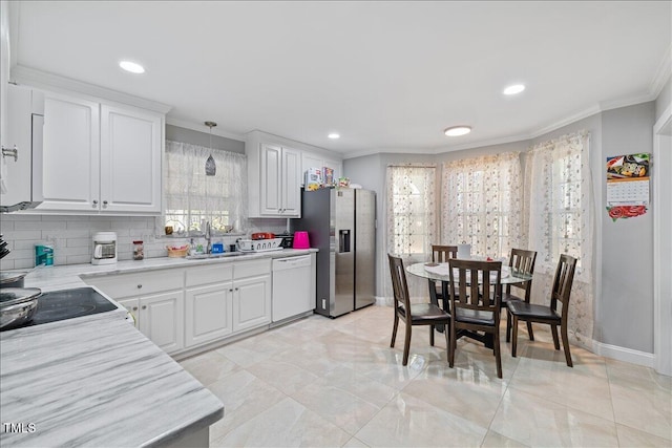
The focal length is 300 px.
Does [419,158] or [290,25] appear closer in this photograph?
[290,25]

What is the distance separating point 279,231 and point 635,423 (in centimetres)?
382

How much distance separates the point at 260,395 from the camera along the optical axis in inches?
87.2

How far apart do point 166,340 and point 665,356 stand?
422cm

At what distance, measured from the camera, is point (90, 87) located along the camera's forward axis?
2.44 m

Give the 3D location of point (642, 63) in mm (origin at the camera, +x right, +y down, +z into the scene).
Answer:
(2185, -1147, 2145)

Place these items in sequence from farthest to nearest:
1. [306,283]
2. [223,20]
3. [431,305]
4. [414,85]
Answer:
[306,283], [431,305], [414,85], [223,20]

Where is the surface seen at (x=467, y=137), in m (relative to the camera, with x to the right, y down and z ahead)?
(1.75, -1.14, 3.99)

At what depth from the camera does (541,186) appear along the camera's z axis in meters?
3.52

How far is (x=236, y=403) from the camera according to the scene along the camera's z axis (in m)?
2.12

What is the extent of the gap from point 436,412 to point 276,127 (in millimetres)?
3206

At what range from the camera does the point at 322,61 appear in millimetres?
2105

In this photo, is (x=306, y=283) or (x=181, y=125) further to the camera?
(x=306, y=283)

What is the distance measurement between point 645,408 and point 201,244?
4.04 meters

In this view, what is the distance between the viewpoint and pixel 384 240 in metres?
4.58

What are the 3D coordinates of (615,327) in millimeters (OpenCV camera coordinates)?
(2598, 965, 2789)

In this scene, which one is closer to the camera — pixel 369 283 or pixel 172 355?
pixel 172 355

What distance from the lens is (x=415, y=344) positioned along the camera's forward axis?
312 cm

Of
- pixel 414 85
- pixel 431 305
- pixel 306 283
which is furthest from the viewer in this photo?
pixel 306 283

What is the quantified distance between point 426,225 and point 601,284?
2101mm

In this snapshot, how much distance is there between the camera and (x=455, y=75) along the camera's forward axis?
229cm

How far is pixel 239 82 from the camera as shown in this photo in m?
2.45

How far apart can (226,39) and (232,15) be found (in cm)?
24
